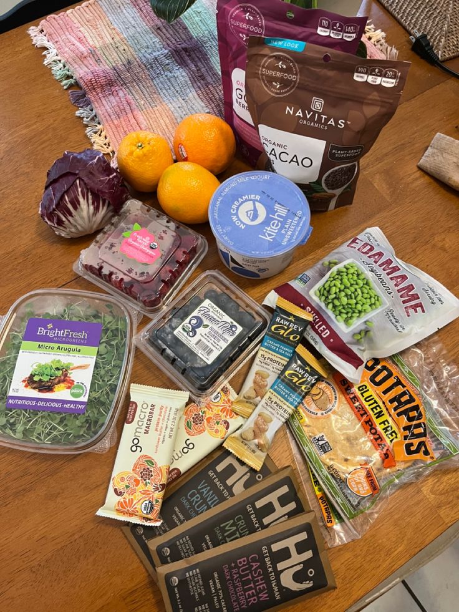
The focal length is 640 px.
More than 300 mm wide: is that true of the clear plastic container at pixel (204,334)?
no
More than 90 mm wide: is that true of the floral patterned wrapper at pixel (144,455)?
no
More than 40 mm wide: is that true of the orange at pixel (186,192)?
yes
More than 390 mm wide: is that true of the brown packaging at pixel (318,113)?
no
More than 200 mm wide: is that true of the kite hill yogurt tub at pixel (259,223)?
no
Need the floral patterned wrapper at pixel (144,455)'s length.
14.5 cm
